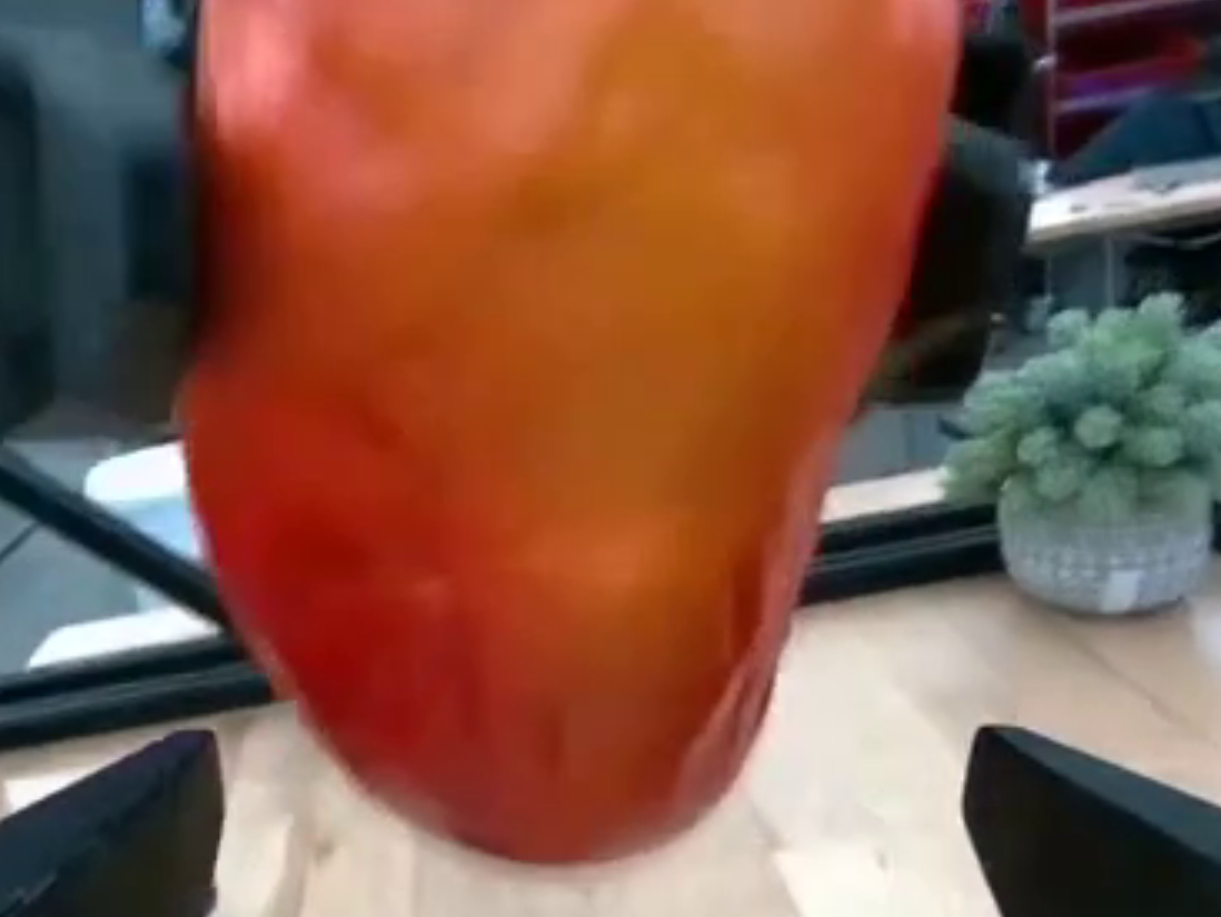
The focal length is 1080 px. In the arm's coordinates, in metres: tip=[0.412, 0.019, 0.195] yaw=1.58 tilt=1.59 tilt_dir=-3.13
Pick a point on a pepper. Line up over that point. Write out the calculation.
Pepper: at (552, 378)
Where the gripper would land: below the picture
Error right in the picture ≈ 0.003 m
Error up in the picture ≈ -0.018 m, after correcting for the viewing angle (in raw pixels, the point is above the landing spot)
Picture right, in the arm's axes = (cos(yaw), sin(yaw)) = (cos(1.58), sin(1.58)) = (-0.009, 1.000)
Picture up, in the arm's axes = (-sin(yaw), cos(yaw)) = (-1.000, -0.009)
Move = error right × picture right + error up × picture up = 0.003 × (-0.009, 1.000) + (-0.018) × (-1.000, -0.009) = (0.018, 0.003) m
Target = tip + move = (0.412, 0.019) + (0.018, 0.003) = (0.430, 0.022) m
Length of the move = √(0.018² + 0.003²) = 0.018 m
Lined up already (within 0.02 m)? 0.018 < 0.02, so yes
